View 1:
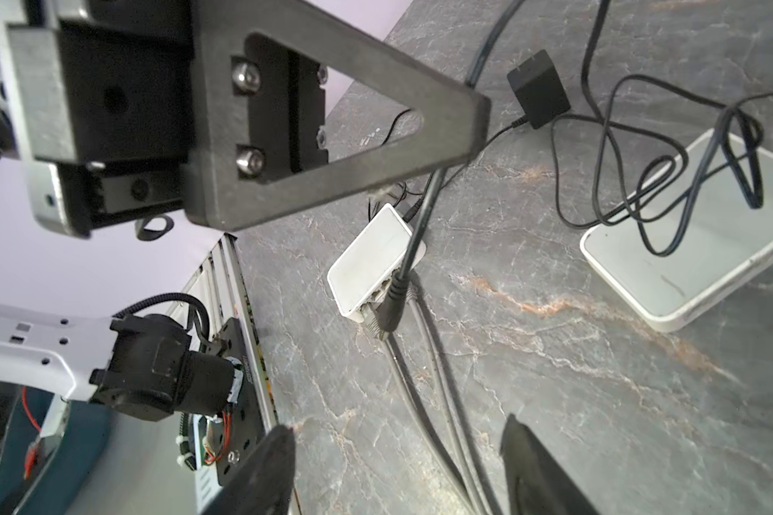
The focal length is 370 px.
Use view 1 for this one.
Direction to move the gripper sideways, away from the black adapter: left.
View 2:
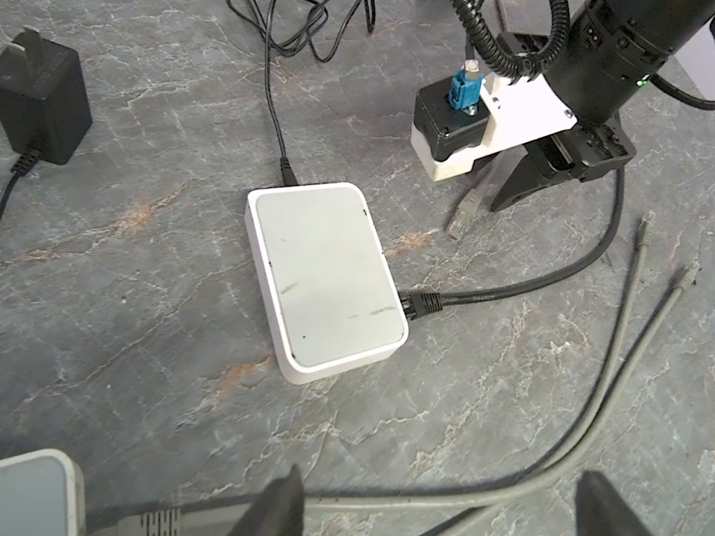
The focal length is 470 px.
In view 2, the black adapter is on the left.
